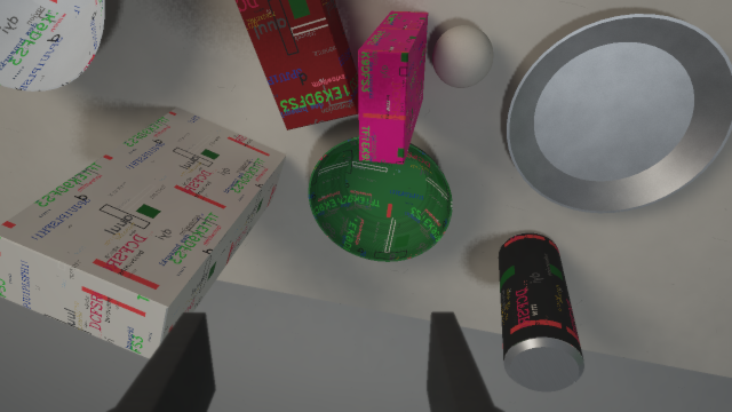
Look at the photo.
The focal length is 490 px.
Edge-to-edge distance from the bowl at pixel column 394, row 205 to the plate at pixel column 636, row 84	5.3 cm
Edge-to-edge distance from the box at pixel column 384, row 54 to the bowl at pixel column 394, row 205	1.7 cm
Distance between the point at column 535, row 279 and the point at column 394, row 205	13.8 cm
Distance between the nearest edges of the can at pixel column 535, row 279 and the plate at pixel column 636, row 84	3.9 cm
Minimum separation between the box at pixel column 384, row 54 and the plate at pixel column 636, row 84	6.6 cm
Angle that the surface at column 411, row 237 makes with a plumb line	34°
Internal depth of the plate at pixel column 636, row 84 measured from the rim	1.5 cm
